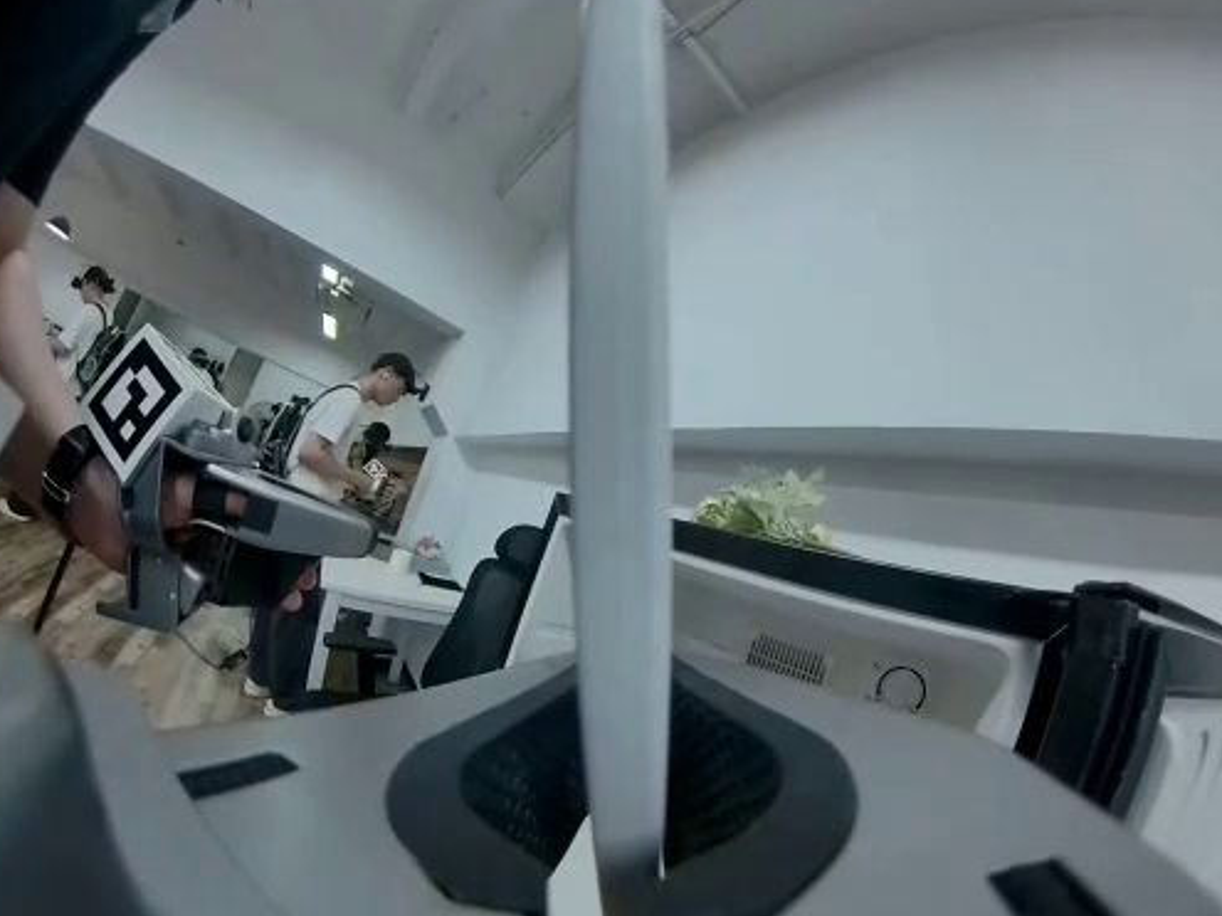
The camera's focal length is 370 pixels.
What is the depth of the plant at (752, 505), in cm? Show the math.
Real span ~ 14.2 cm
Edges: (699, 504), (815, 508)
Span in pixels = sqrt((815 - 699)**2 + (508 - 504)**2) = 116 px
Distance from the camera = focal length * real span / span in pixels = 370 * 14.2 / 116 = 45.3 cm
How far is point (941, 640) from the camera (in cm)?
13.1
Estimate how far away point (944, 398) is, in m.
0.467
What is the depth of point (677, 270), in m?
1.082
